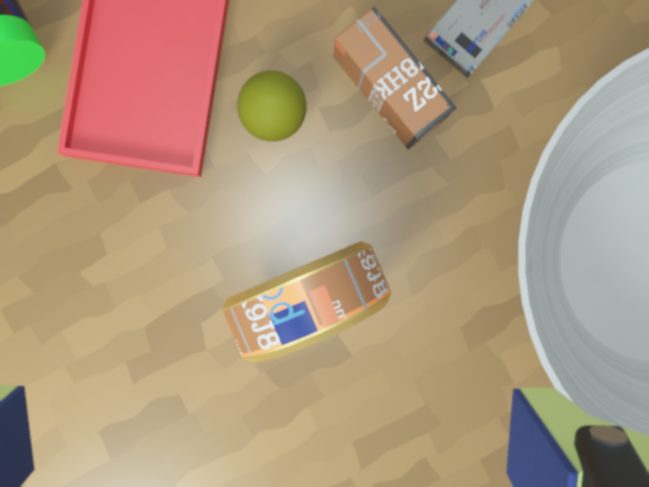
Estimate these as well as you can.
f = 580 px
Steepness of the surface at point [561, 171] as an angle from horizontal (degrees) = 56
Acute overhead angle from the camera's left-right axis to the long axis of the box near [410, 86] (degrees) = 51
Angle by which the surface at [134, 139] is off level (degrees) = 0
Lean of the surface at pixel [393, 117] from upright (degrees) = 1
